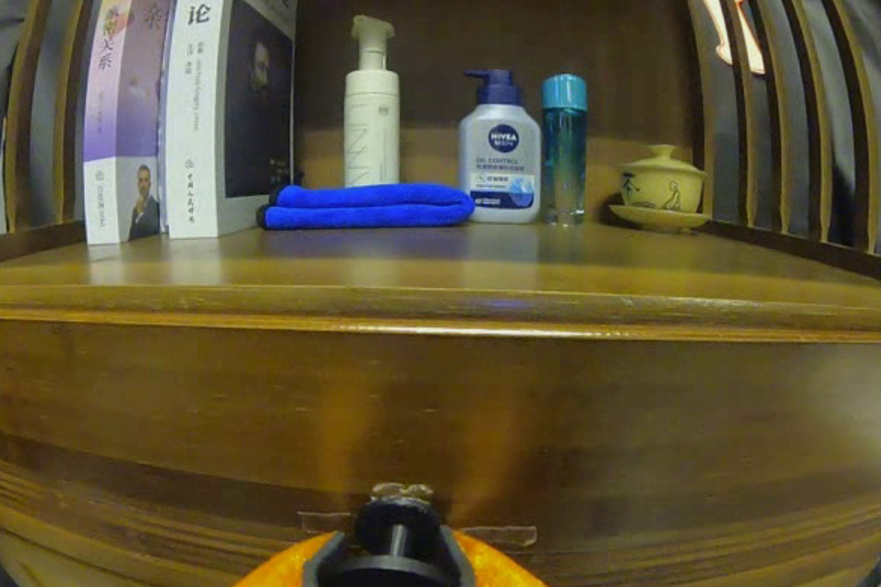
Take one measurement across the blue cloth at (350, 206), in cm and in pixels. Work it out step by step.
Physical size ≈ 13.2 cm
Edges: (263, 208), (472, 205)
Size in pixels = sqrt((472 - 263)^2 + (208 - 205)^2) = 209 px
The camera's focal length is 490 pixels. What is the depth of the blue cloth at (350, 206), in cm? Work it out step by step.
Distance = focal length * physical size / size in pixels = 490 * 13.2 / 209 = 30.9 cm
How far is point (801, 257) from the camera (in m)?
0.252
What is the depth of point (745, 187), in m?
0.319
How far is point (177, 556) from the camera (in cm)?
16.5
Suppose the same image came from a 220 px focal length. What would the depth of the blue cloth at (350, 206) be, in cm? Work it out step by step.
Distance = focal length * physical size / size in pixels = 220 * 13.2 / 209 = 13.9 cm
